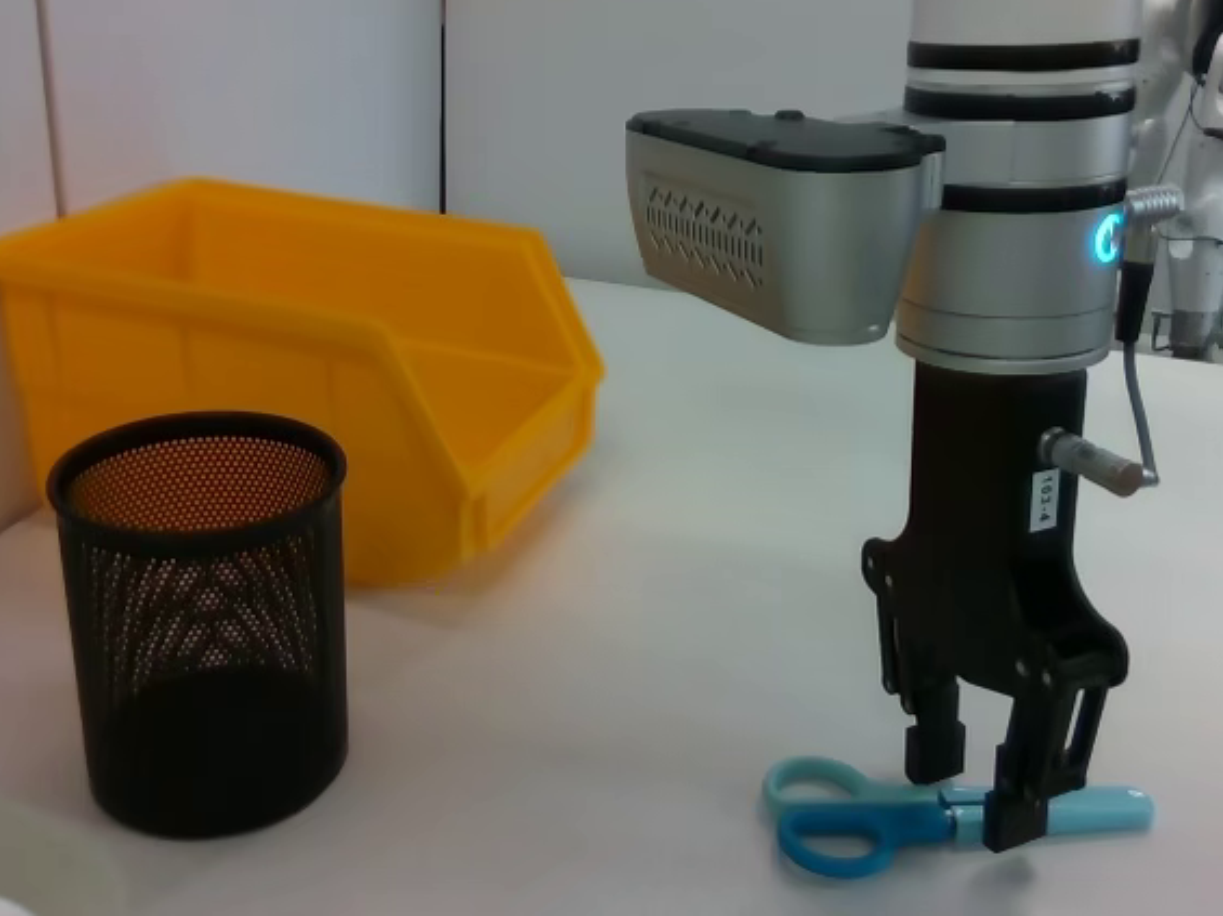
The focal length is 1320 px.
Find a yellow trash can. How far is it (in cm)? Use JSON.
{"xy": [275, 354], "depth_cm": 48.5}
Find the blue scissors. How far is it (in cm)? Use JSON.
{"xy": [847, 826], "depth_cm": 40.7}
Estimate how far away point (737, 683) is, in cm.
48.4
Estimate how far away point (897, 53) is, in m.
0.84
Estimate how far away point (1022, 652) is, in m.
0.35
